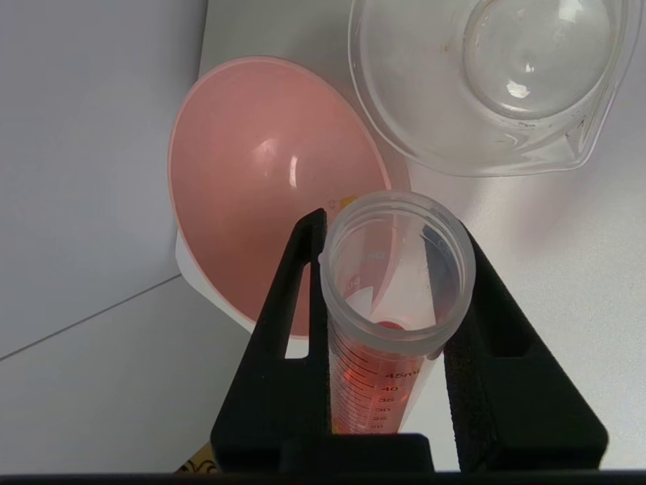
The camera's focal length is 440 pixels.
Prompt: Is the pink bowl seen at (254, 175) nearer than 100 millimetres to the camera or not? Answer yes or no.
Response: No.

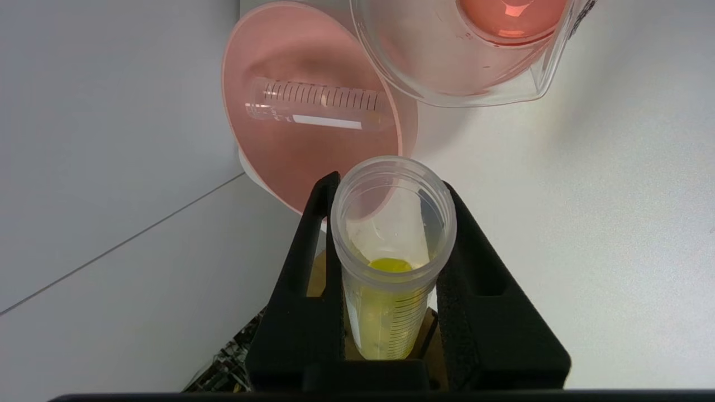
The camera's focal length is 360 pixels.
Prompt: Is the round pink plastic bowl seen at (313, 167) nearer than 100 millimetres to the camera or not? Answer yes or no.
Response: No.

